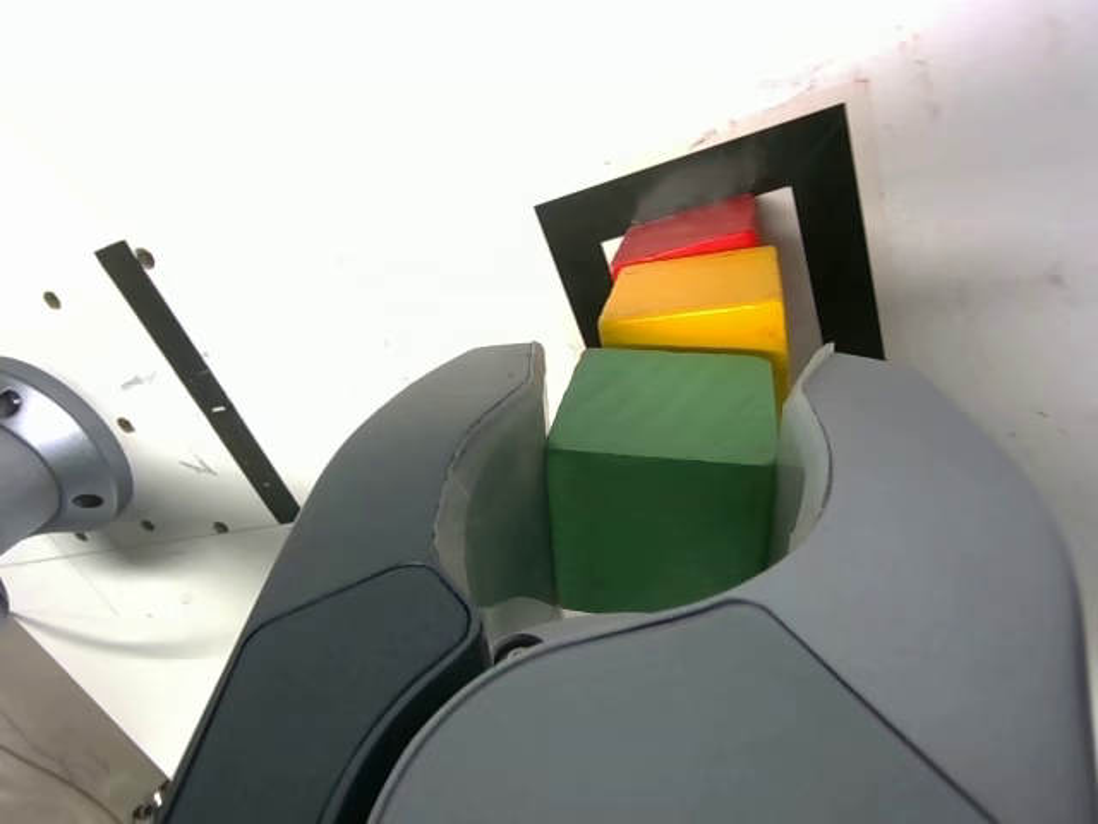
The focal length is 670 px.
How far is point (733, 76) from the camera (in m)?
0.190
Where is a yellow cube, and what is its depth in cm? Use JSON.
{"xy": [707, 301], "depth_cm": 14.7}
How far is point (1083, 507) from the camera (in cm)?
22.9
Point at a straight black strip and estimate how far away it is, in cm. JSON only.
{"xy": [134, 284], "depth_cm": 28.3}
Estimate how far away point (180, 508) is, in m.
0.355
